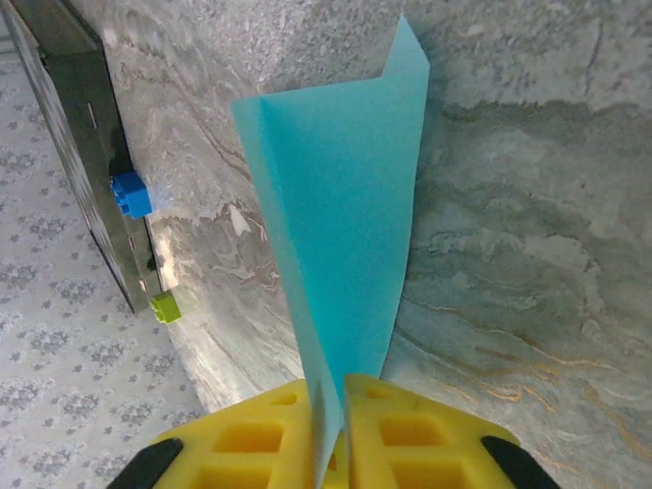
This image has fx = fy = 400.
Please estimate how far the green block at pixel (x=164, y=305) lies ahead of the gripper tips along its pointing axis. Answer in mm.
~336 mm
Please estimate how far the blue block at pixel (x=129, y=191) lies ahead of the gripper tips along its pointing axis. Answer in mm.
~283 mm
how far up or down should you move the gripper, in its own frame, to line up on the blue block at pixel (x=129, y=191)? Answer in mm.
Down: 39 mm
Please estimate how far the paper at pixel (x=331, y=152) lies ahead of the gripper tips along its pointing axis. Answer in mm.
~33 mm
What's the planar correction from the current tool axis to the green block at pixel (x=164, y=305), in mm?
Left: 198 mm, down: 199 mm
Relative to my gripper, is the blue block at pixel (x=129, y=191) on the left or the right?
Left
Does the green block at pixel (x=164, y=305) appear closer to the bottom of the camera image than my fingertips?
No
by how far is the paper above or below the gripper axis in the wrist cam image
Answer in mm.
Up: 50 mm
